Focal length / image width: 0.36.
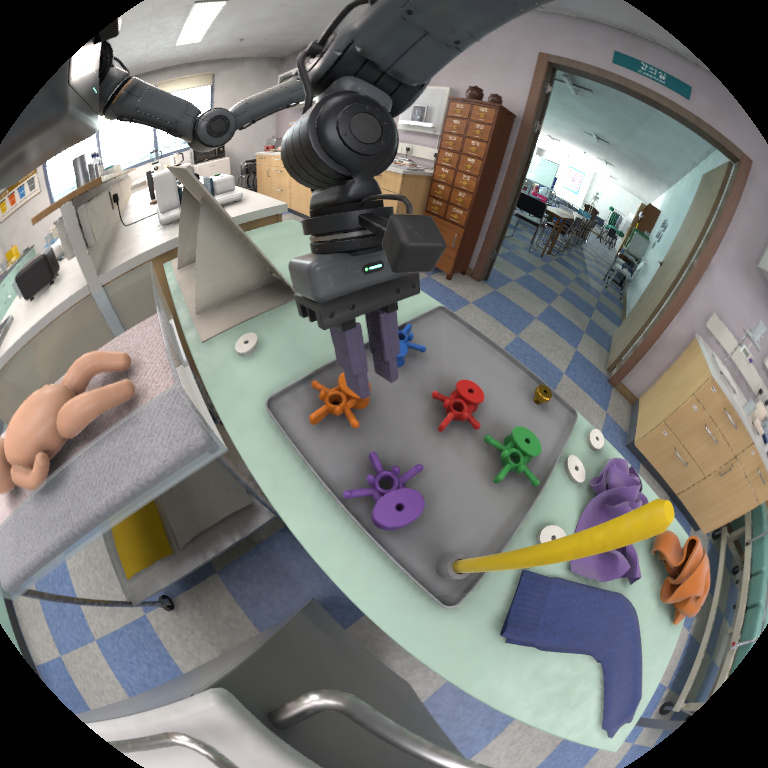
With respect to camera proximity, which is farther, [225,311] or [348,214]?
[225,311]

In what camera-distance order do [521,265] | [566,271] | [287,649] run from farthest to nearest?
1. [566,271]
2. [521,265]
3. [287,649]

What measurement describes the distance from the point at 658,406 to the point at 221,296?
2272 millimetres

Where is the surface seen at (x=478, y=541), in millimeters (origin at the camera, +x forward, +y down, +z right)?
(244, 167, 100)

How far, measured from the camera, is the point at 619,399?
5.294 ft

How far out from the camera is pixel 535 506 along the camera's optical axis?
0.277 meters

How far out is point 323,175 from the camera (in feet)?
0.462

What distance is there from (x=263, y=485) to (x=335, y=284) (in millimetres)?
216

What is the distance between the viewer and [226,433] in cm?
82.7

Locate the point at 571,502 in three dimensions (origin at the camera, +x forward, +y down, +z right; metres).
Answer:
(0.281, 0.159, 0.251)

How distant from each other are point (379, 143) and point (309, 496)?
31.0cm

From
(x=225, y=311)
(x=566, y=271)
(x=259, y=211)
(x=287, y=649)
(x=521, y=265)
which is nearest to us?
(x=287, y=649)

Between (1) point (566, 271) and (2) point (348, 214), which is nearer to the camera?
(2) point (348, 214)

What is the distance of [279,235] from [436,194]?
173.9 centimetres

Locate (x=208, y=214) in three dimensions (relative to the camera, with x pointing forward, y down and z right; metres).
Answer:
(0.301, -0.260, -0.269)

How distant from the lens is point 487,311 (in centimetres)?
197.9

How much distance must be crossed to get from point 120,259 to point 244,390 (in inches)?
26.70

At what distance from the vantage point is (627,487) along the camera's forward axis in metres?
0.241

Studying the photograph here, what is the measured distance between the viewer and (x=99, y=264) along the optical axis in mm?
416

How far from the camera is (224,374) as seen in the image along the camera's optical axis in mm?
337

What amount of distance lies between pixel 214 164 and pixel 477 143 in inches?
140.73

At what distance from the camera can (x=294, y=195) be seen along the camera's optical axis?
260.7cm

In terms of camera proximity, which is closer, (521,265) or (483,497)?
(483,497)
